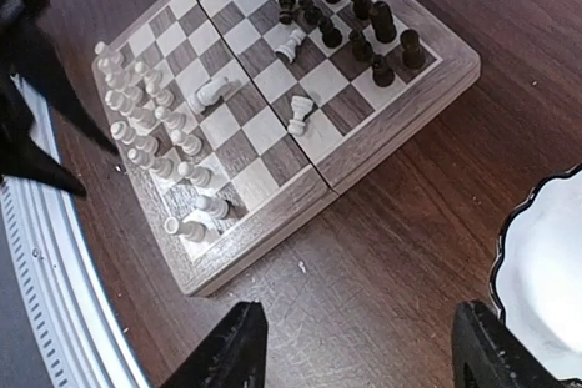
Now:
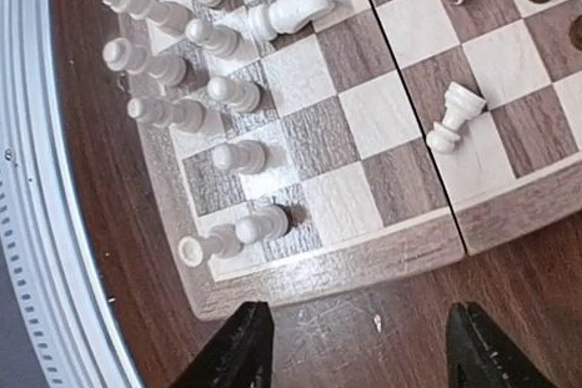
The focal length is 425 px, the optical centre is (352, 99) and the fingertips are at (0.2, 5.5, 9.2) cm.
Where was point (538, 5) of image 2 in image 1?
[335, 48]
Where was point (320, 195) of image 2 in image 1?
[242, 183]
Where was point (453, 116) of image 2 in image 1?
[298, 112]
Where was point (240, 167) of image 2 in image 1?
[195, 179]
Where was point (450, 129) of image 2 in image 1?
[298, 119]
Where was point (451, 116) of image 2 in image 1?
[297, 113]
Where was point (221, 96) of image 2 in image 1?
[179, 140]
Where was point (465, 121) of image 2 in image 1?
[306, 114]
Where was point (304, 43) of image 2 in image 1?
[219, 108]
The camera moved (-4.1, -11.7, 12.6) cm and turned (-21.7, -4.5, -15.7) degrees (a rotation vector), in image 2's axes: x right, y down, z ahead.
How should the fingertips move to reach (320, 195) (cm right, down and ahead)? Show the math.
Same point in image 1: (242, 183)
Lens distortion: small
Without the rotation = (242, 183) rotated by (21.7, 4.5, 15.7) degrees = (280, -6)
Parallax in y = -6 − 195 = -201 px
Pixels from centre = -6 − 99 = -105 px
Depth = (focal length × move down − pixels from centre × move ahead) ÷ parallax = (425 × (-11.7) − (-105) × 12.6) ÷ (-201) = (-4972.5 − (-1323)) ÷ (-201) = -3649.5 ÷ (-201) = 18.2 cm
Right of the camera = (x − centre x) × depth ÷ focal length = (320 − 352) × 18.2 ÷ 425 = -1.4 cm
Down from the camera = (y − centre y) × depth ÷ focal length = (195 − 99) × 18.2 ÷ 425 = 4.1 cm
From the fingertips = (right, down, depth) − fingertips = (-1.4, 4.1, 18.2) − (0.2, 5.5, 9.2) = (-1.6, -1.4, 9.0) cm
Between the fingers? no
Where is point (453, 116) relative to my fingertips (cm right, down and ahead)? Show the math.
Same point in image 1: (298, 112)
Lens distortion: small
Without the rotation = (298, 112) rotated by (21.7, 4.5, 15.7) degrees = (351, -65)
Parallax in y = -65 − 116 = -181 px
Pixels from centre = -65 − 99 = -164 px
Depth = (focal length × move down − pixels from centre × move ahead) ÷ parallax = (425 × (-11.7) − (-164) × 12.6) ÷ (-181) = (-4972.5 − (-2066.4)) ÷ (-181) = -2906.1 ÷ (-181) = 16.1 cm
Right of the camera = (x − centre x) × depth ÷ focal length = (453 − 352) × 16.1 ÷ 425 = 3.8 cm
Down from the camera = (y − centre y) × depth ÷ focal length = (116 − 99) × 16.1 ÷ 425 = 0.6 cm
From the fingertips = (right, down, depth) − fingertips = (3.8, 0.6, 16.1) − (0.2, 5.5, 9.2) = (3.6, -4.9, 6.9) cm
Between the fingers? no
